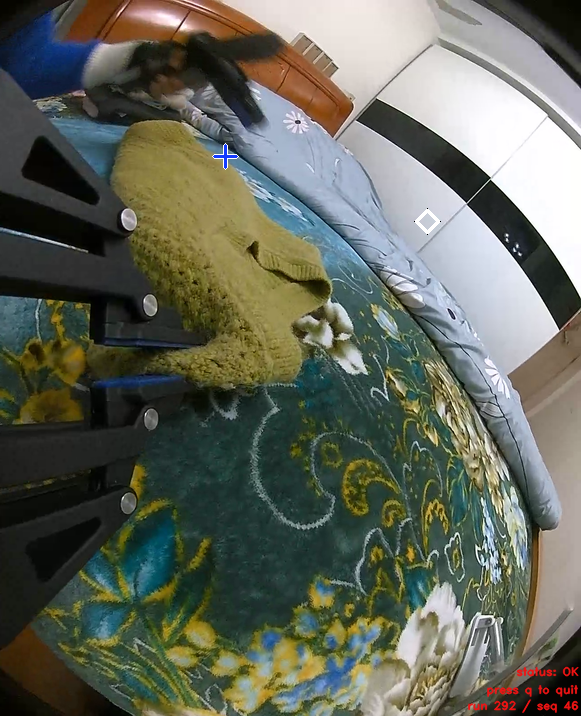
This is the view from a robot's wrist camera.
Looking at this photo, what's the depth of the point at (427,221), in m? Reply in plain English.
The depth is 1.472 metres.
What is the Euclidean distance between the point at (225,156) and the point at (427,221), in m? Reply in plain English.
approx 1.519 metres
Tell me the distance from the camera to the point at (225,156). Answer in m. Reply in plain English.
That's 0.575 metres.
